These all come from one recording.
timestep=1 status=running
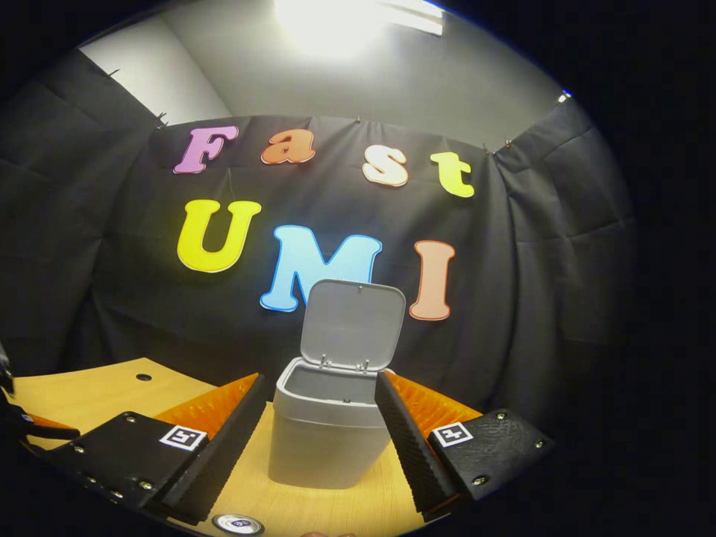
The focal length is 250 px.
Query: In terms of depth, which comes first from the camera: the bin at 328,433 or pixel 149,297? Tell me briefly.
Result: The bin at 328,433 is closer to the camera.
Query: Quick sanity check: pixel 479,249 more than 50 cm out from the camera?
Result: yep
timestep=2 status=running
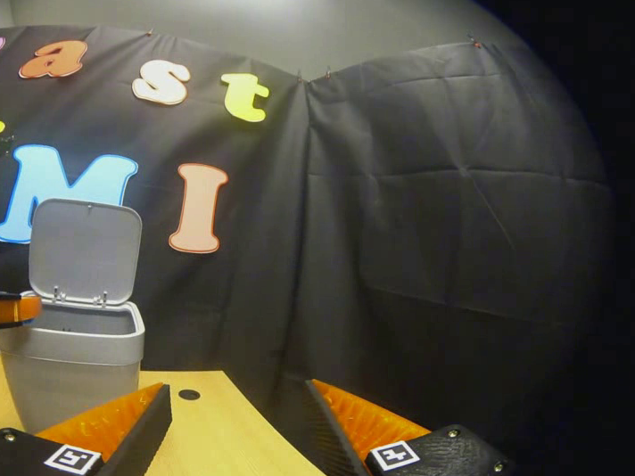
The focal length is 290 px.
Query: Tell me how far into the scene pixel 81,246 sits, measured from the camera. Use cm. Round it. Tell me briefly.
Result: Maybe 35 cm.
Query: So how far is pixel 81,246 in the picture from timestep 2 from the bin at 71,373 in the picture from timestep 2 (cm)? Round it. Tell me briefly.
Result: Looks like 26 cm.
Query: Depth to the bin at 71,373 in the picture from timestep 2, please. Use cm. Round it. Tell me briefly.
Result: Approximately 20 cm.
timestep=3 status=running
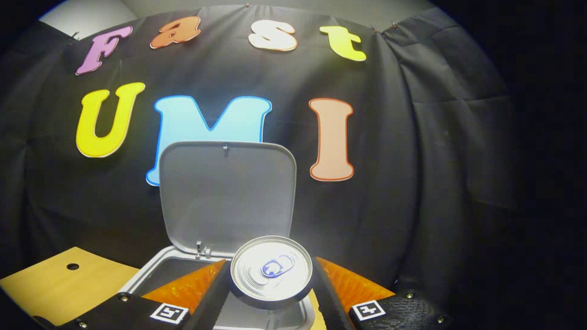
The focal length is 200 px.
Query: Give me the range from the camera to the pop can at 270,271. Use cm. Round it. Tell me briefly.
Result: 11 cm, roughly.
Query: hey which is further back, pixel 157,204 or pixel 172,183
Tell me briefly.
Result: Pixel 157,204.
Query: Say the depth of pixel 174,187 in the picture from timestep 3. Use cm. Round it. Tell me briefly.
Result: About 23 cm from the camera.
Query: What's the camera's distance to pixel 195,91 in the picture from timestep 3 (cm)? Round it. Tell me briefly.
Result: Estimated at 47 cm.
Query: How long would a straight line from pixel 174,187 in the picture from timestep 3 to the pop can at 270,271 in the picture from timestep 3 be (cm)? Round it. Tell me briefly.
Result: 20 cm
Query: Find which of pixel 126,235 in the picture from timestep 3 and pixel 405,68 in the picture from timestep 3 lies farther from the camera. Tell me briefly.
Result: My answer is pixel 405,68 in the picture from timestep 3.
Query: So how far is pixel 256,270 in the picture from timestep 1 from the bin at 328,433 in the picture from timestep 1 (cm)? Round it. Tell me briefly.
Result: Approximately 56 cm.
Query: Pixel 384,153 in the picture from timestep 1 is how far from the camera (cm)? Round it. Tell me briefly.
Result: Around 85 cm.
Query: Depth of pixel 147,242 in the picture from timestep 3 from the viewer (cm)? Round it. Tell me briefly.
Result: 40 cm or so.
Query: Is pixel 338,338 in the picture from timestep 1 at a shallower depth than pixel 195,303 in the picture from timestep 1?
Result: yep
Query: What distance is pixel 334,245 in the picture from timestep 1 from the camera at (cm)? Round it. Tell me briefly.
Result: 72 cm from the camera.
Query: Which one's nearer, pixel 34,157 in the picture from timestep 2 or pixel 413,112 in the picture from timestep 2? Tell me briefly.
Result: I'd say pixel 34,157 in the picture from timestep 2.
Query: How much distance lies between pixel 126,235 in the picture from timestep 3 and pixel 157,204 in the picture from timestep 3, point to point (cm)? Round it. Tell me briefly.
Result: My estimate is 19 cm.
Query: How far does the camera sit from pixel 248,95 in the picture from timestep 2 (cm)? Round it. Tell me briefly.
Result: Depth: 91 cm.
